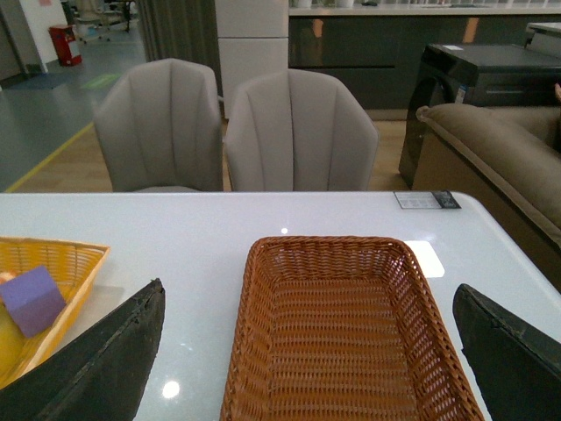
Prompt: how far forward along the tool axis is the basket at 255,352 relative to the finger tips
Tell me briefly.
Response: 8 in from the fingertips.

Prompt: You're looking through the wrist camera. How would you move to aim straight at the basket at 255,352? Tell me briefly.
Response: You'd go 2 in left and 11 in down.

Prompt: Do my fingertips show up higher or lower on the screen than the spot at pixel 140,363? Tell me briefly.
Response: In the image, the fingertips appear higher than the spot at pixel 140,363.

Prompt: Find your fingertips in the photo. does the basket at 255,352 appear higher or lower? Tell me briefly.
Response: In the photo, the basket at 255,352 appears lower than the fingertips.

